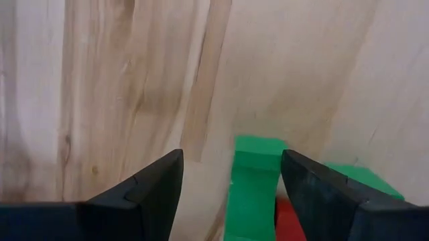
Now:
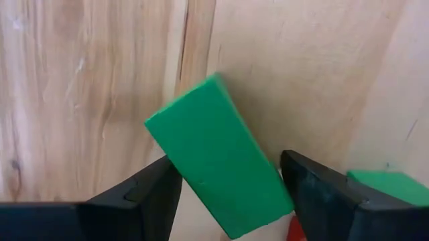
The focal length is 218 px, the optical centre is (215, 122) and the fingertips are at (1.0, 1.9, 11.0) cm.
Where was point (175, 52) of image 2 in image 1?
[193, 61]
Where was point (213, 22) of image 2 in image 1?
[223, 39]
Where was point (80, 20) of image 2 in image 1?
[128, 36]
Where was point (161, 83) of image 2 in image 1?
[181, 83]
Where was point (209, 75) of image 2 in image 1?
[217, 81]
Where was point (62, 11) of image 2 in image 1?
[117, 29]
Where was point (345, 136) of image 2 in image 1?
[322, 134]
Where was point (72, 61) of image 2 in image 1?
[118, 65]
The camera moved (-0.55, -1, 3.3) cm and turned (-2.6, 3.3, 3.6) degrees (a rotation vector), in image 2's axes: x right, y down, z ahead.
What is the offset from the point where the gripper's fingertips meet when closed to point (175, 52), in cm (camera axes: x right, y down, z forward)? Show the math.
In image 1: (193, 61)
Lens distortion: small
Corrected for the turn = (193, 61) rotated by (2.6, -3.3, -3.6) degrees = (176, 52)
Disparity in x = 176 − 175 = 1 px, too small to triangulate
Depth by eye ≈ 9.9 cm
Right of the camera = (x − centre x) × depth ÷ focal length = (175 − 215) × 9.9 ÷ 218 = -1.8 cm
Down from the camera = (y − centre y) × depth ÷ focal length = (52 − 122) × 9.9 ÷ 218 = -3.2 cm
From the fingertips = (right, down, depth) − fingertips = (-1.8, -3.2, 9.9) − (1.0, 1.9, 11.0) = (-2.8, -5.1, -1.1) cm
Would the fingertips close on that exact spot? no
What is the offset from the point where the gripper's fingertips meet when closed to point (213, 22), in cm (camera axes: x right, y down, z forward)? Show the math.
In image 1: (223, 39)
Lens distortion: small
Corrected for the turn = (223, 39) rotated by (2.6, -3.3, -3.6) degrees = (205, 27)
Disparity in x = 205 − 213 = -8 px, too small to triangulate
Depth by eye ≈ 9.5 cm
Right of the camera = (x − centre x) × depth ÷ focal length = (213 − 215) × 9.5 ÷ 218 = -0.1 cm
Down from the camera = (y − centre y) × depth ÷ focal length = (22 − 122) × 9.5 ÷ 218 = -4.4 cm
From the fingertips = (right, down, depth) − fingertips = (-0.1, -4.4, 9.5) − (1.0, 1.9, 11.0) = (-1.1, -6.3, -1.5) cm
Would the fingertips close on that exact spot? no
